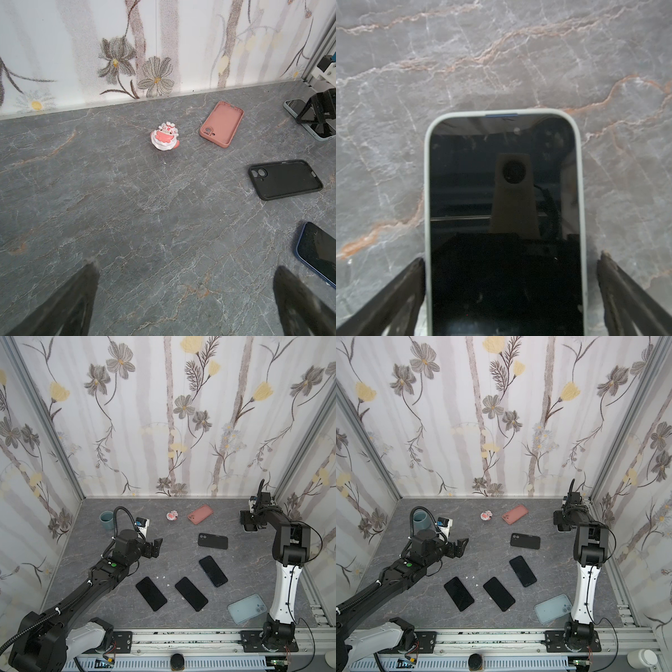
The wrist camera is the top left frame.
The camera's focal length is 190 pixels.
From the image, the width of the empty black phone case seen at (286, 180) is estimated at 0.078 meters.
